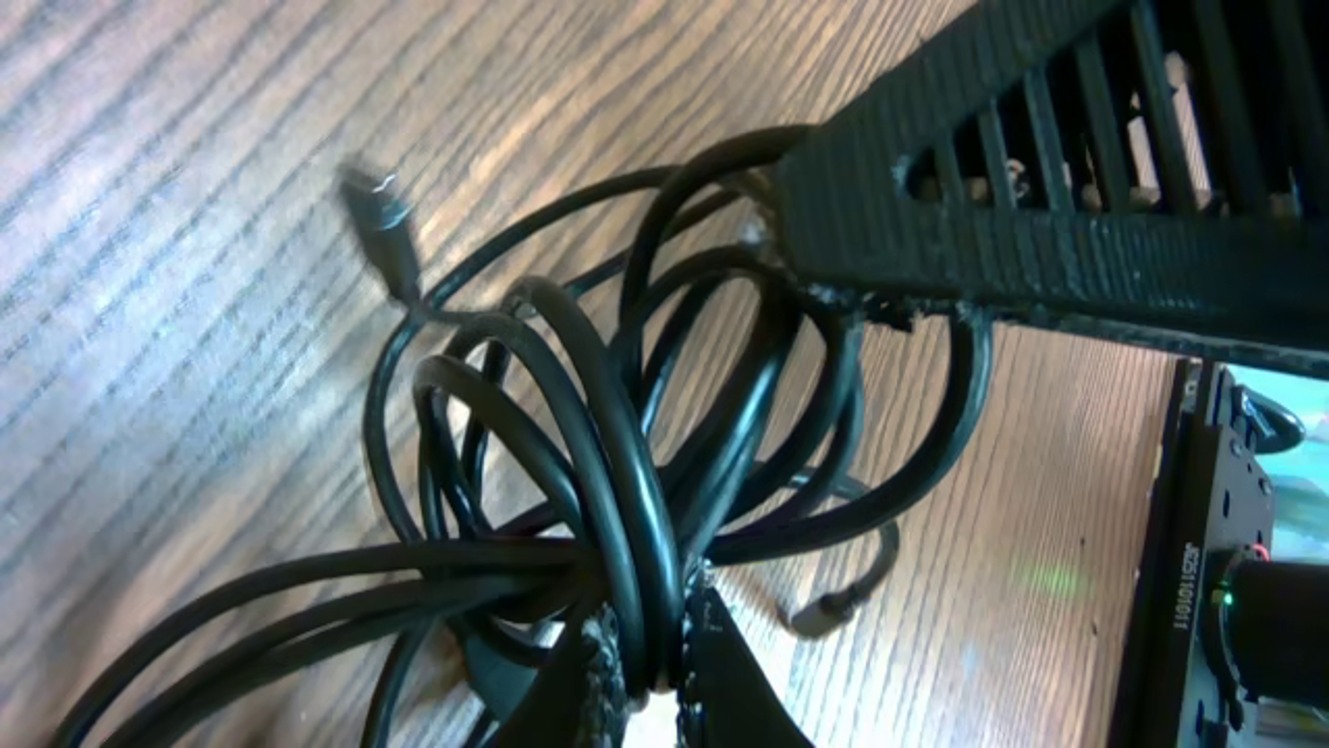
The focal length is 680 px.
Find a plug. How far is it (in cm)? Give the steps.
Position in the image: (381, 210)
Opposite edges: (362, 167), (412, 305)
Apparent size = √((412 - 362)² + (305 - 167)²) = 147 px
Real size ≈ 3.7 cm
Distance from the camera = focal length × real size / apparent size = 680 × 3.7 / 147 = 17.1 cm
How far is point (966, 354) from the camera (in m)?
0.091
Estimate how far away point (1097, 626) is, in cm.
31.9
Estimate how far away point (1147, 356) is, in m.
0.383
